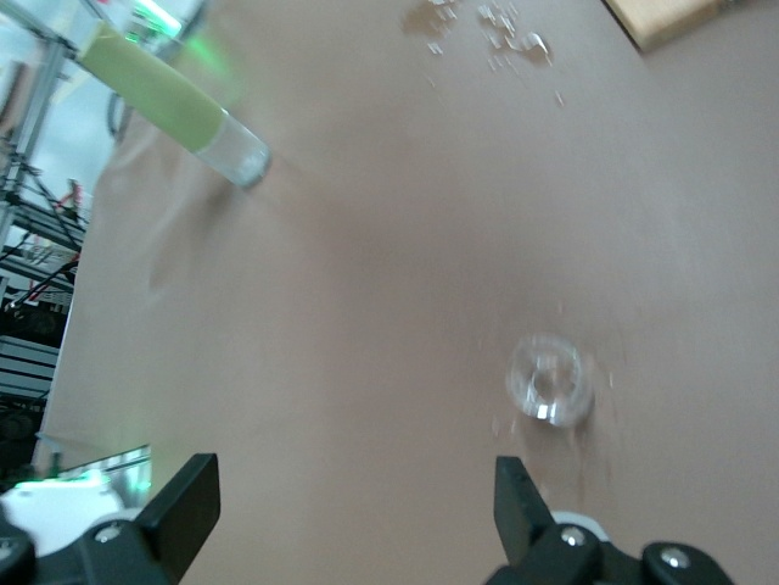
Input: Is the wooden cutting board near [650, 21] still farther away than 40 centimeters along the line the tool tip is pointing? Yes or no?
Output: No.
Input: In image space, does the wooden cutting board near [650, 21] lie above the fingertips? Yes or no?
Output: Yes.
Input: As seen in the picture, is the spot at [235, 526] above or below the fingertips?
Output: The spot at [235, 526] appears below the fingertips in the picture.
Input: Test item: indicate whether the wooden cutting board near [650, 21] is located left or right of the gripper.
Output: Right, as far as I can tell.
